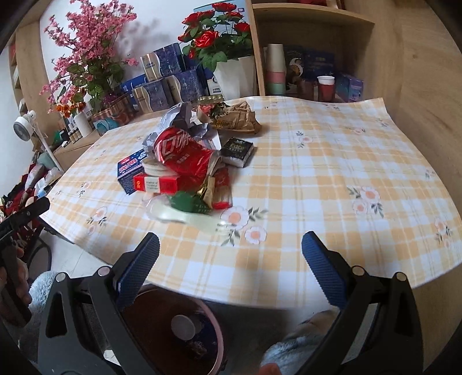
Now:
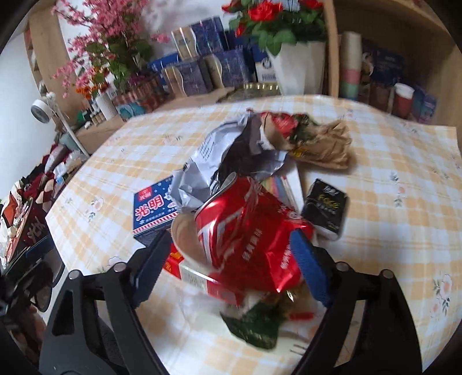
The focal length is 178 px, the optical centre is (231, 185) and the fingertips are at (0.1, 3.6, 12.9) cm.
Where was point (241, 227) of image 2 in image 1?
[176, 147]
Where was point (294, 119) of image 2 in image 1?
[212, 104]
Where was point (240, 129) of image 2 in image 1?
[178, 109]
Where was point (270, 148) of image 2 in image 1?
[200, 123]
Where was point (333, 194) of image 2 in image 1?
[241, 143]
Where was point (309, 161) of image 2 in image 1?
[227, 129]
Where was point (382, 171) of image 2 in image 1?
[289, 132]
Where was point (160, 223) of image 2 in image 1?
[134, 169]
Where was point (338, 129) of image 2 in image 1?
[242, 106]
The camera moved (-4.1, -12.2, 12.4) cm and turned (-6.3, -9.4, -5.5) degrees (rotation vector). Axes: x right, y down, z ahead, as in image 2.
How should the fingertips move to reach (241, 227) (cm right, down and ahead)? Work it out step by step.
Same point in image 1: (176, 147)
Lens distortion: small
Corrected for the turn = (176, 147) rotated by (6.3, 9.4, 5.5) degrees = (210, 124)
Shift in y = 124 − 227 = -103 px
Pixels from centre = 124 − 185 = -61 px
Depth = (focal length × move down − pixels from centre × move ahead) / shift = (178 × (-12.2) − (-61) × 12.4) / (-103) = (-2171.6 − (-756.4)) / (-103) = -1415.2 / (-103) = 13.7 cm
Right of the camera = (x − centre x) × depth / focal length = (241 − 231) × 13.7 / 178 = 0.8 cm
Down from the camera = (y − centre y) × depth / focal length = (227 − 185) × 13.7 / 178 = 3.2 cm
From the fingertips = (right, down, depth) − fingertips = (0.8, 3.2, 13.7) − (0.1, 3.6, 12.9) = (0.7, -0.4, 0.8) cm
If I closed now, would that point be between the fingertips? maybe
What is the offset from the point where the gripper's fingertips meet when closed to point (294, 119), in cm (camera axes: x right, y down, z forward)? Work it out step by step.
Same point in image 1: (212, 104)
Lens distortion: too large to triangulate
Depth ≈ 19.4 cm
Right of the camera ≈ 7.5 cm
Down from the camera ≈ -7.9 cm
From the fingertips = (right, down, depth) − fingertips = (7.5, -7.9, 19.4) − (0.1, 3.6, 12.9) = (7.4, -11.5, 6.5) cm
If I closed now, would that point be between the fingertips? no
